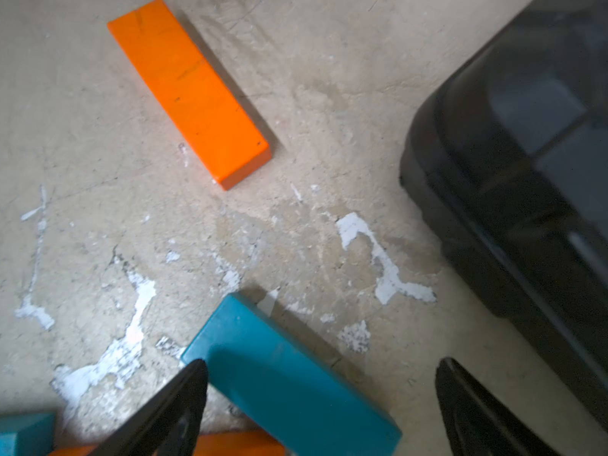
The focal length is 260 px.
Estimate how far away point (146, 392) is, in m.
0.108
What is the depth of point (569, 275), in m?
0.076
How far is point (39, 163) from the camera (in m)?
0.118
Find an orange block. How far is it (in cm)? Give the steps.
Pixel: (205, 111)
Edge pixels: (164, 109), (215, 72)
Span in the image = sqrt((215 - 164)^2 + (109 - 72)^2) = 63 px
Physical span ≈ 2.8 cm
Depth = focal length * physical span / span in the image = 260 * 2.8 / 63 = 11.6 cm
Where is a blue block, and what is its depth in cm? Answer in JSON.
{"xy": [268, 374], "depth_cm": 10.1}
